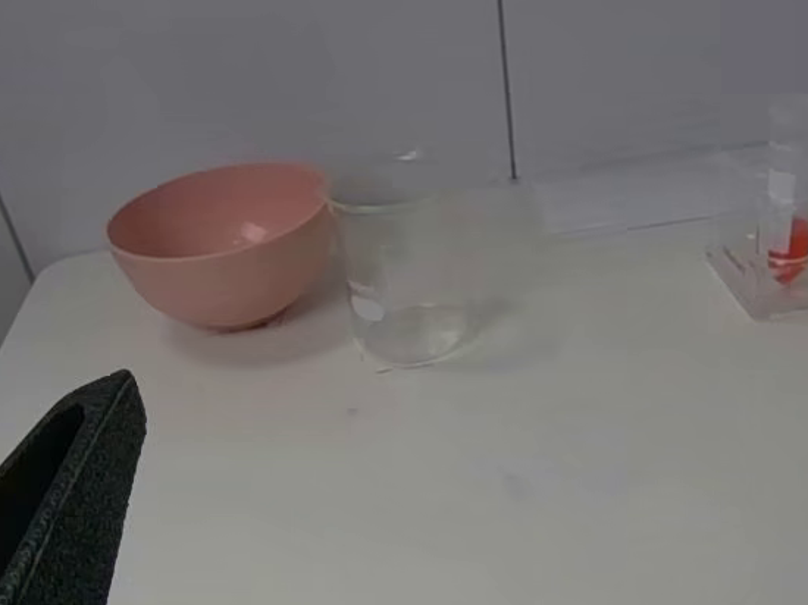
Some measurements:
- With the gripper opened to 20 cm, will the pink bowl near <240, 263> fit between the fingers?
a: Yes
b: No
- a
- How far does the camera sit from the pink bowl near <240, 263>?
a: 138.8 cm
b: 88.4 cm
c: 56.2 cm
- c
